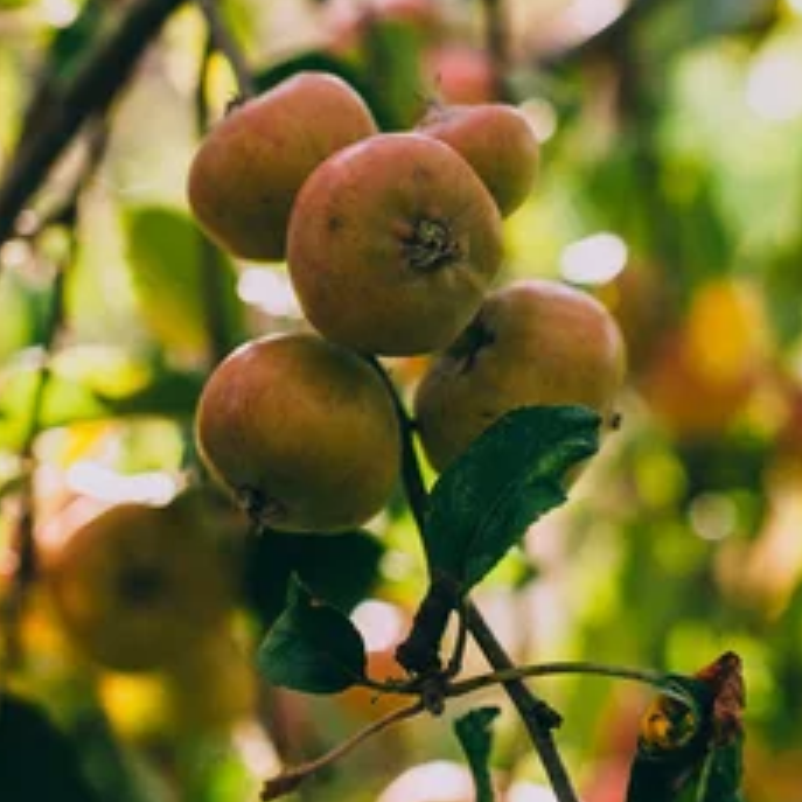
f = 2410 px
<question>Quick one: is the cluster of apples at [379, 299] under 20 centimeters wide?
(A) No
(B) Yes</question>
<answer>B</answer>
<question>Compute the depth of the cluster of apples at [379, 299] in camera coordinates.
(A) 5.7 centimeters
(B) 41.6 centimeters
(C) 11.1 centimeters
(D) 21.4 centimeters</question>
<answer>B</answer>
